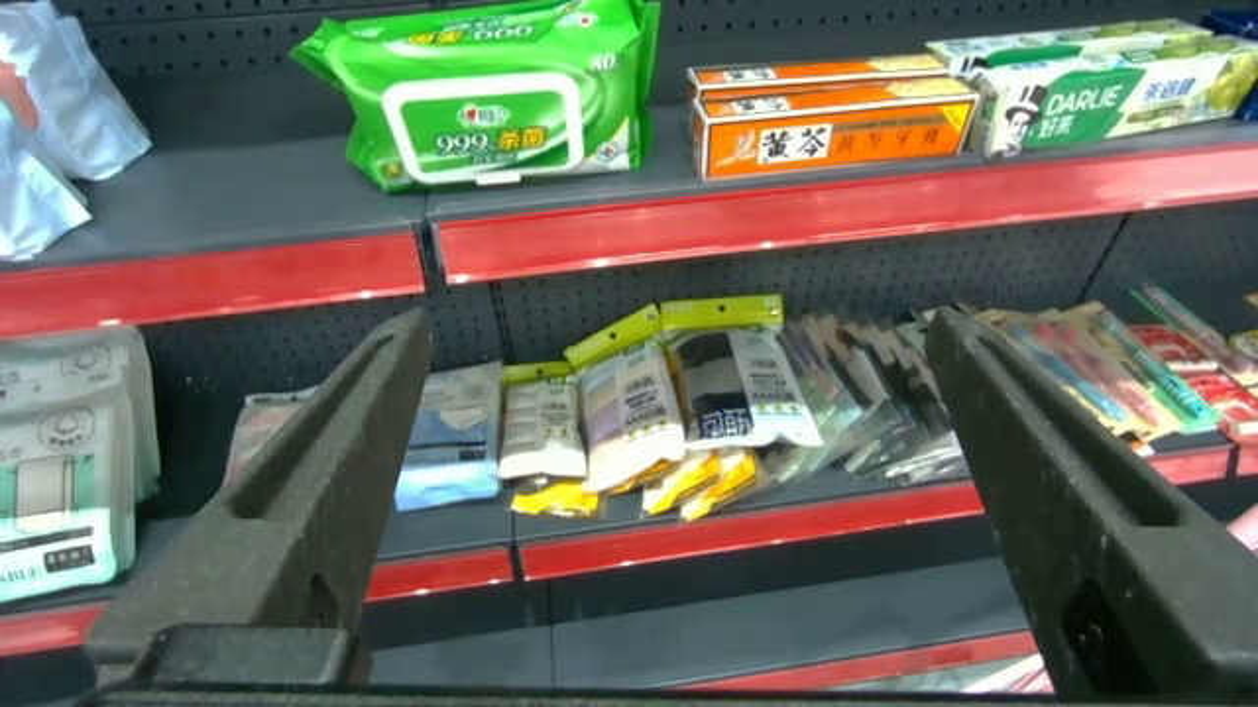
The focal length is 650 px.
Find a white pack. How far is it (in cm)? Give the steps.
Position in the image: (543, 450)
Endpoints: (504, 420), (576, 420)
Apparent size = 576 - 504 = 72 px
Physical size ≈ 8.7 cm
Depth = focal length · physical size / apparent size = 650 · 8.7 / 72 = 78.5 cm
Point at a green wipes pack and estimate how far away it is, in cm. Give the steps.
Position in the image: (496, 91)
Endpoints: (353, 107), (649, 79)
Apparent size = √((649 - 353)² + (107 - 79)²) = 297 px
Physical size ≈ 18.1 cm
Depth = focal length · physical size / apparent size = 650 · 18.1 / 297 = 39.6 cm
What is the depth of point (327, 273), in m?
0.423
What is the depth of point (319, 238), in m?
0.417
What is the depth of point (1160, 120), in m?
0.486
